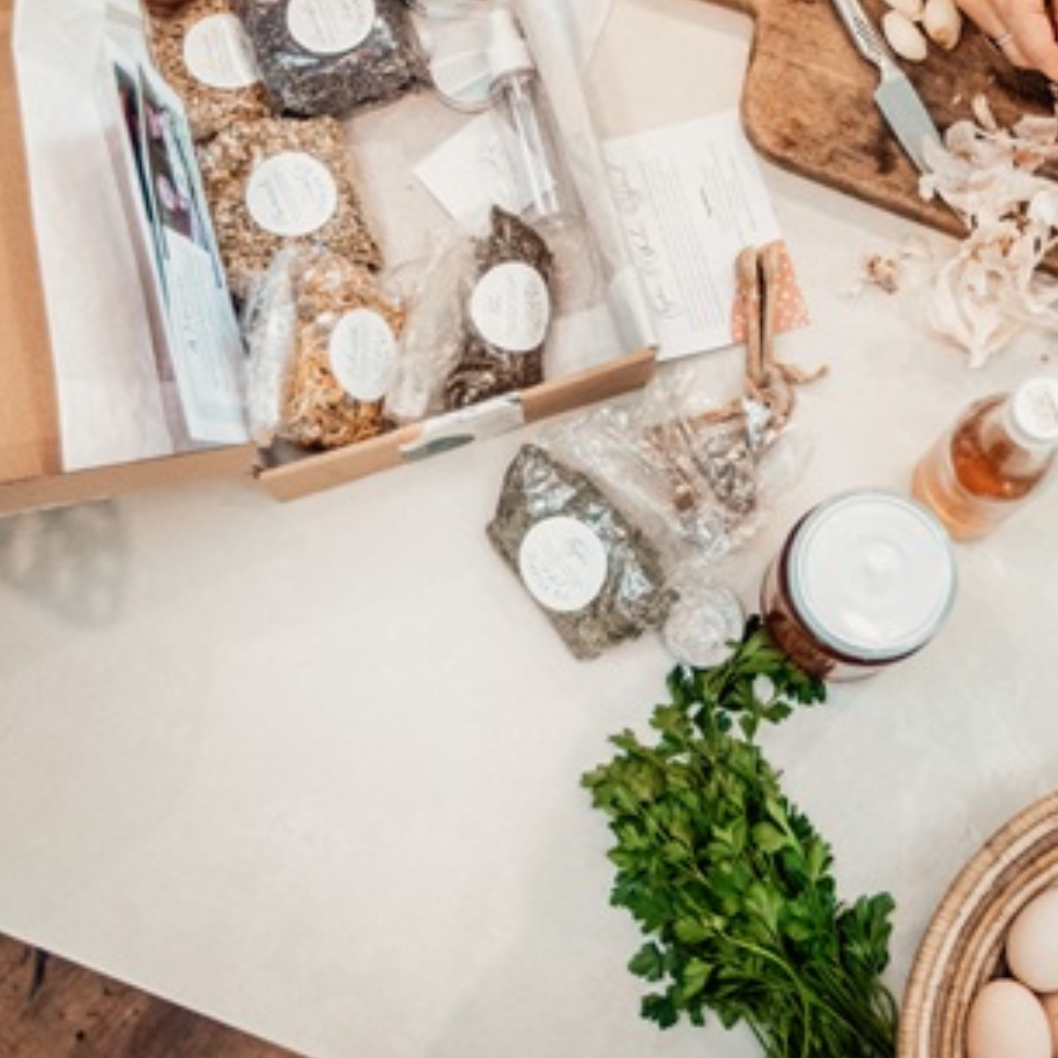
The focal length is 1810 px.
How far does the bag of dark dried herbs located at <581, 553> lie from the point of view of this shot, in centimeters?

Roughly 98.9 cm

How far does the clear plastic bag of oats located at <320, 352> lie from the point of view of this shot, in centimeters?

Roughly 97.9 cm

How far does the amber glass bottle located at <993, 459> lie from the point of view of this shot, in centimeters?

Roughly 95.5 cm

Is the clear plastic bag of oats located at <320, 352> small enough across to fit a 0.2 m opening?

Yep

